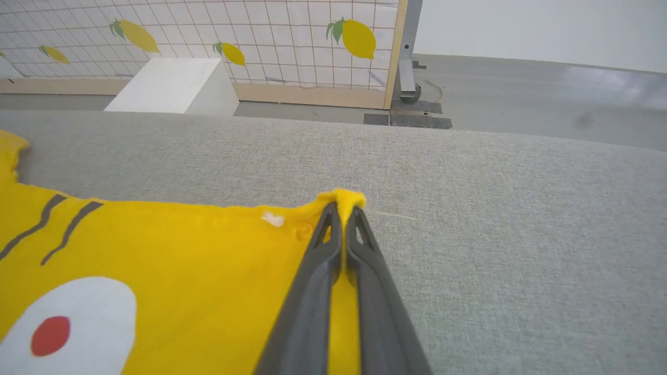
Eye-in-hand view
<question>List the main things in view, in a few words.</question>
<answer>Gripper, yellow cloth, grey surface, white block-shaped object, lemon-patterned panel</answer>
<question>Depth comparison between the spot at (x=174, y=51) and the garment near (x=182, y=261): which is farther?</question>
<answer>The spot at (x=174, y=51).</answer>
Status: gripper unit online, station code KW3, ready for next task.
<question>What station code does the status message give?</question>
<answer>The station code is KW3.</answer>
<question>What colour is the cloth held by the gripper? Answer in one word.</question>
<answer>Yellow</answer>
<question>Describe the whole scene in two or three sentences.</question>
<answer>A dark gripper is pinching the edge of a yellow cloth with dark stripes and a white patch with a red spot. The cloth lies on a grey, textured surface. Behind it are a white block-shaped object and a panel with a grid and lemon pattern.</answer>
